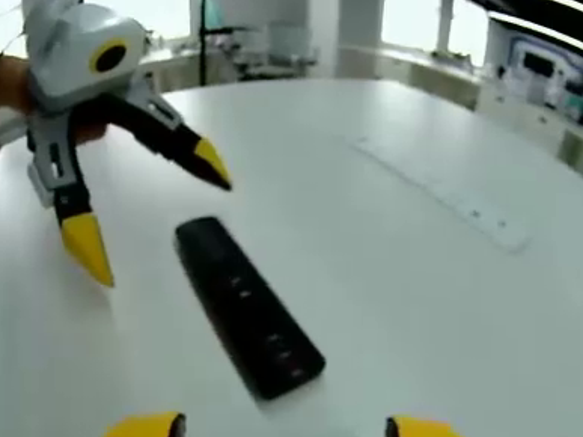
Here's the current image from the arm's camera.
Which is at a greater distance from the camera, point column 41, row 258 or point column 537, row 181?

Point column 537, row 181.

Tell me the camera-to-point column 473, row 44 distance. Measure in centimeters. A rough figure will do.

376 centimeters.

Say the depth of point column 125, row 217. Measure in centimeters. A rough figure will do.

27 centimeters.

